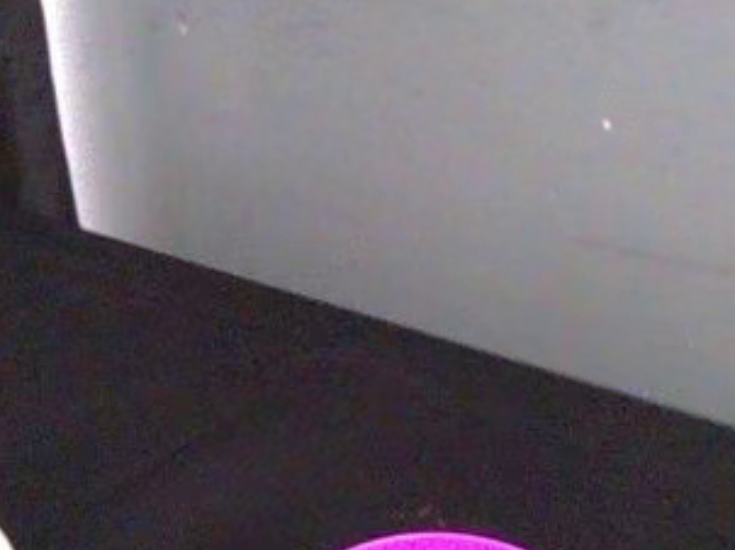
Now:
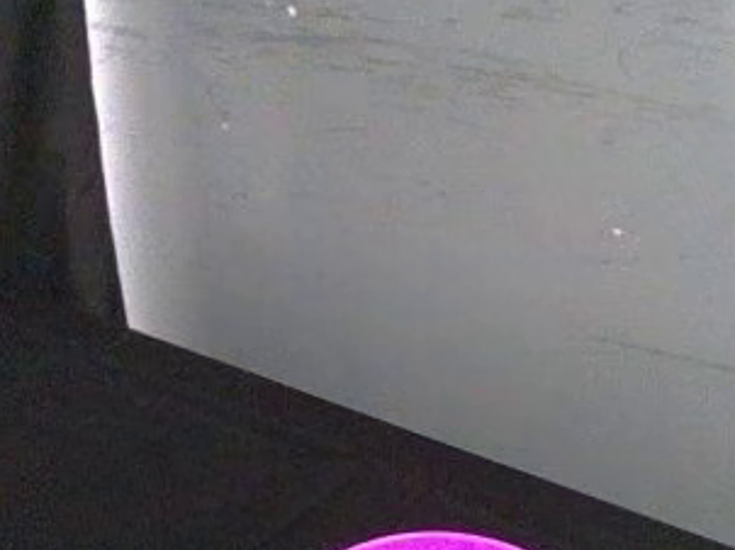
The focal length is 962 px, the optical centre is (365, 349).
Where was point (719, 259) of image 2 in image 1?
[717, 149]
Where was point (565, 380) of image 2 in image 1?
[551, 292]
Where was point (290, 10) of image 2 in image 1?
out of view
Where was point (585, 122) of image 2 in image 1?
[571, 3]
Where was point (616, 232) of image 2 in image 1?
[606, 125]
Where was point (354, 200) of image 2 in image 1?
[322, 104]
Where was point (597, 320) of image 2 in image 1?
[584, 223]
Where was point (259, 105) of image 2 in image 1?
[218, 3]
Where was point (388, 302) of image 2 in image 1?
[360, 215]
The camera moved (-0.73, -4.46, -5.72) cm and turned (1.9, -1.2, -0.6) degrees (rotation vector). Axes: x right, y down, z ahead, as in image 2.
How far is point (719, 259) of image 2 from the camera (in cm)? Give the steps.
In image 1: (717, 149)
Lens distortion: small
Without the rotation = (717, 149) rotated by (-1.9, 1.2, 0.6) degrees = (740, 184)
Disparity in y = 184 - 259 = -75 px
Pixels from centre = 184 - 349 = -165 px
Depth = (focal length * move down - pixels from centre * move ahead) / disparity = (962 * (-4.46) - (-165) * (-5.72)) / (-75) = (-4290.52 - 943.8) / (-75) = -5234.32 / (-75) = 69.8 cm
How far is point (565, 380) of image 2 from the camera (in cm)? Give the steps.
In image 1: (551, 292)
Lens distortion: small
Without the rotation = (551, 292) rotated by (-1.9, 1.2, 0.6) degrees = (572, 326)
Disparity in y = 326 - 380 = -54 px
Pixels from centre = 326 - 349 = -23 px
Depth = (focal length * move down - pixels from centre * move ahead) / disparity = (962 * (-4.46) - (-23) * (-5.72)) / (-54) = (-4290.52 - 131.56) / (-54) = -4422.08 / (-54) = 81.9 cm
